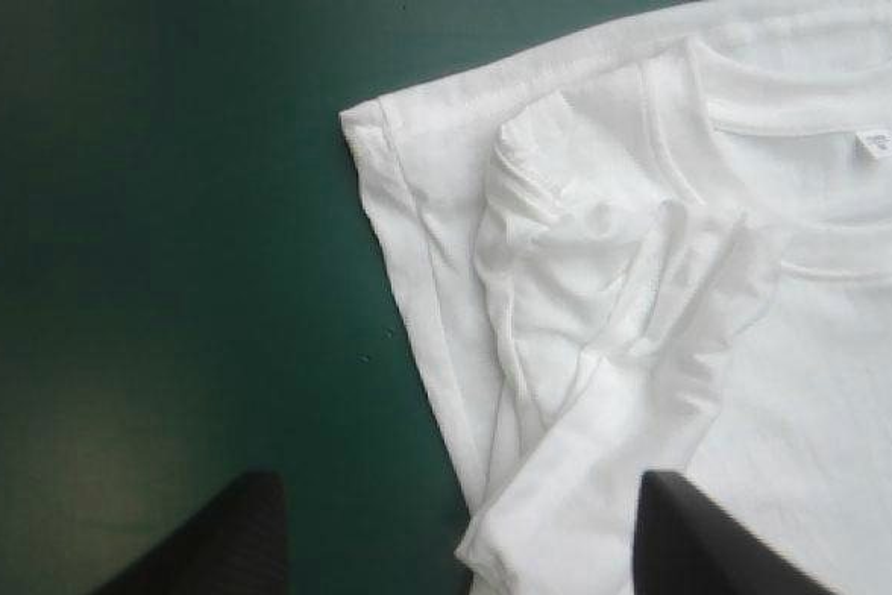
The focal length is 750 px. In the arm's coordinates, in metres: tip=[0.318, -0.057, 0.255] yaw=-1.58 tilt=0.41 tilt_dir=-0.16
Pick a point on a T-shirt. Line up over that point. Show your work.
T-shirt: at (713, 246)
Going straight down, the gripper lands at: (435, 426)
Gap right in the picture ≈ 0.105 m
Gap up in the picture ≈ 0.066 m
Picture right, in the arm's axes = (cos(yaw), sin(yaw)) = (cos(-1.58), sin(-1.58)) = (-0.009, -1.000)
Picture up, in the arm's axes = (-sin(yaw), cos(yaw)) = (1.000, -0.009)
Move = gap right × picture right + gap up × picture up = 0.105 × (-0.009, -1.000) + 0.066 × (1.000, -0.009) = (0.065, -0.106) m
New position = tip + move = (0.318, -0.057) + (0.065, -0.106) = (0.383, -0.163) m
Distance to move = √(0.065² + (-0.106)²) = 0.124 m
Already lined up (within 0.02 m)? 0.124 ≥ 0.02, so no
